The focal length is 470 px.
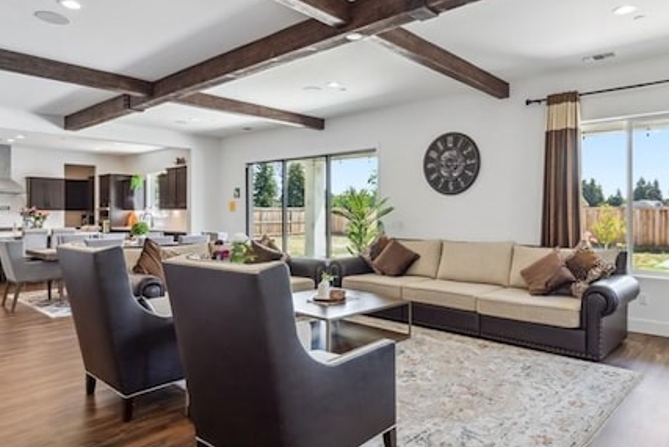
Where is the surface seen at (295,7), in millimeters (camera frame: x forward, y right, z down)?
(3038, -254, -1421)

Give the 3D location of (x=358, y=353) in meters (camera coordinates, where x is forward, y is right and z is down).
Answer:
(2.22, 0.11, 0.60)

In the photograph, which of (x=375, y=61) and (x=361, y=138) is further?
(x=361, y=138)

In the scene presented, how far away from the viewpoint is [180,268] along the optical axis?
2.13 metres

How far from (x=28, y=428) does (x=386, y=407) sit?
6.99 feet

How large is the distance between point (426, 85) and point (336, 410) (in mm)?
4483

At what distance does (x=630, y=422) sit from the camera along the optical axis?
2.82m

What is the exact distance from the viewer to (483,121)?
5.83 m

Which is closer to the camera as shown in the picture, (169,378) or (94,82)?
(169,378)

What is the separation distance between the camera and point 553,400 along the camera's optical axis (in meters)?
3.13

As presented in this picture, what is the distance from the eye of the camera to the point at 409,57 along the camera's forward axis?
408 cm

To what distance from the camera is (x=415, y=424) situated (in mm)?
2841

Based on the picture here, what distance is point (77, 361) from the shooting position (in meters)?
4.18

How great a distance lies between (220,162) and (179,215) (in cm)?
153

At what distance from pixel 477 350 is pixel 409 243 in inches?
79.1

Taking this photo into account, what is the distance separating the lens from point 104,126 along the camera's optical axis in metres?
8.16

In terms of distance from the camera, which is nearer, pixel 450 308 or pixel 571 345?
pixel 571 345

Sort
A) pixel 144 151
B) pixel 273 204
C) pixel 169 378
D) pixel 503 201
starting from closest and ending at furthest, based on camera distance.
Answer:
pixel 169 378 → pixel 503 201 → pixel 273 204 → pixel 144 151

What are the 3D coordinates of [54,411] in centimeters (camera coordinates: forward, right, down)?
(314, -178, 119)

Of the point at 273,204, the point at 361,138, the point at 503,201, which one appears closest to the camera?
the point at 503,201

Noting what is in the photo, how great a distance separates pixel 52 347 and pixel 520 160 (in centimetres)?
529

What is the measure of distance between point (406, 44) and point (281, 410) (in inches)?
121

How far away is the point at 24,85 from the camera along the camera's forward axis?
232 inches
